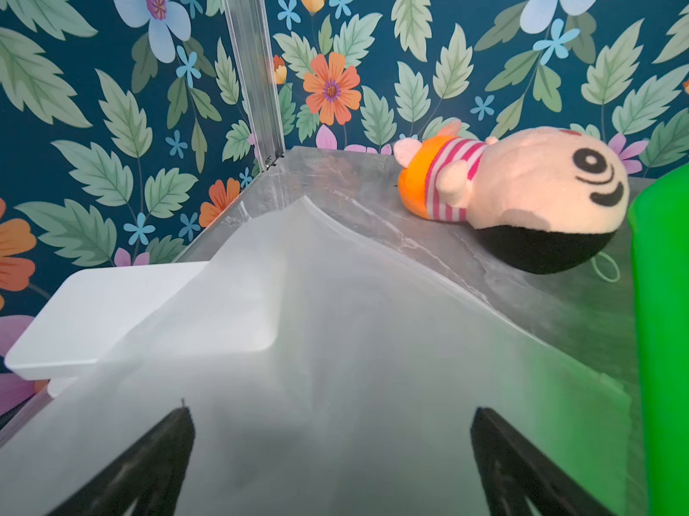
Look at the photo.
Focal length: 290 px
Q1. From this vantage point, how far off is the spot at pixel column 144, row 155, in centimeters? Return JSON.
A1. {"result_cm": 31.6}

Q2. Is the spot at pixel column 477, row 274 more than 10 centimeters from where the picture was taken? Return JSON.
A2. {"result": true}

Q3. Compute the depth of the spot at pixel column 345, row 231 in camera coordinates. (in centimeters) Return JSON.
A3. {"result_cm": 30.2}

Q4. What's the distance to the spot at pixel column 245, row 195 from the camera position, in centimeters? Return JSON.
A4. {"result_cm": 37.0}

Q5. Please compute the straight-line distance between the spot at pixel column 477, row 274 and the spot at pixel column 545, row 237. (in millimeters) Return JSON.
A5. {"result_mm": 56}

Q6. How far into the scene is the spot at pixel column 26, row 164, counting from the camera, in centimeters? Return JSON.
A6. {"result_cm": 22.6}

